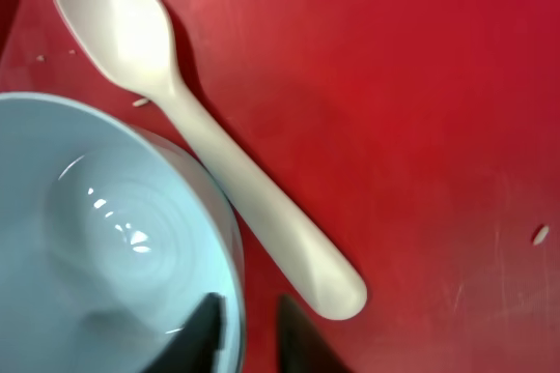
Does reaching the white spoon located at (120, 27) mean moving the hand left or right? I'm going with left.
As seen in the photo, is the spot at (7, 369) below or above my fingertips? The spot at (7, 369) appears below the fingertips in the photo.
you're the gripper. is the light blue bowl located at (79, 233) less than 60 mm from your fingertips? No.
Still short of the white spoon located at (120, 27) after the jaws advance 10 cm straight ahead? No.
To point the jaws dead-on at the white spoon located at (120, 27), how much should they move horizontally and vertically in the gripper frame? It's 45 mm to the left and 73 mm up.
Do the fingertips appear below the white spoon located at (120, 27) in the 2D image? Yes.
